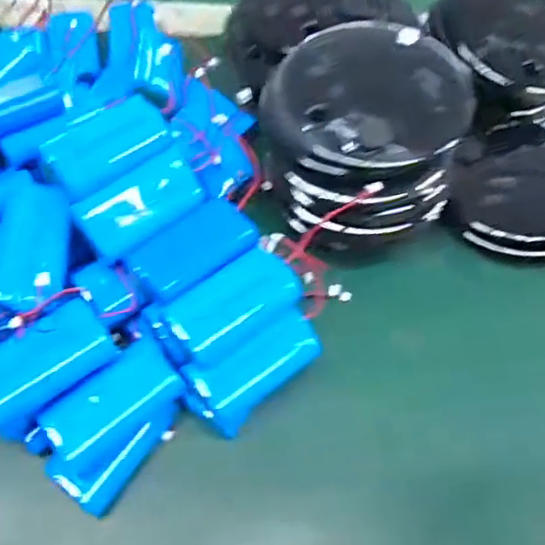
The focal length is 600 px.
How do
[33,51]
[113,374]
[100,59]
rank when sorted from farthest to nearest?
[100,59], [33,51], [113,374]

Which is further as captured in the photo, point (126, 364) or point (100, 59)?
point (100, 59)

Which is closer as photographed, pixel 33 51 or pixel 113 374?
pixel 113 374

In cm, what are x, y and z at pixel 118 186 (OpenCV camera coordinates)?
(-8.5, -4.7, 32.0)

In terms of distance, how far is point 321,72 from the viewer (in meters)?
0.334

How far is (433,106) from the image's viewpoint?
0.335 m

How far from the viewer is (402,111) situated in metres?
0.334

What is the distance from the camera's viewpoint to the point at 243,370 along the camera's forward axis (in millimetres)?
307

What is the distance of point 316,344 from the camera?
322 millimetres

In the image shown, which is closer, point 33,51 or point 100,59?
point 33,51

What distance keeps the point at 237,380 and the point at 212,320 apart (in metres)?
0.034

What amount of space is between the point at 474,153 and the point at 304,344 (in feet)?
0.628

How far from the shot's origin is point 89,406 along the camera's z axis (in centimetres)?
28.5

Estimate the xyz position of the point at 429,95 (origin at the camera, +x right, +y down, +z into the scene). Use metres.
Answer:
(0.086, -0.098, 0.337)

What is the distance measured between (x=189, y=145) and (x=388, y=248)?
0.142 m

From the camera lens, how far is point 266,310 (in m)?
0.313

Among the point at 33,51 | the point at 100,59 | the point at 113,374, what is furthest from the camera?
the point at 100,59

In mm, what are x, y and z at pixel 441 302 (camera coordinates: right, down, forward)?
(111, 20, 410)

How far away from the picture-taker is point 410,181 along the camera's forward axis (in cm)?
34.2

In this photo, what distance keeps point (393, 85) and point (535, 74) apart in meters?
0.124

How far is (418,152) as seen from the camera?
333 millimetres

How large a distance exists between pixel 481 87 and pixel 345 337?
0.189 meters

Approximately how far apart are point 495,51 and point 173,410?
0.997ft
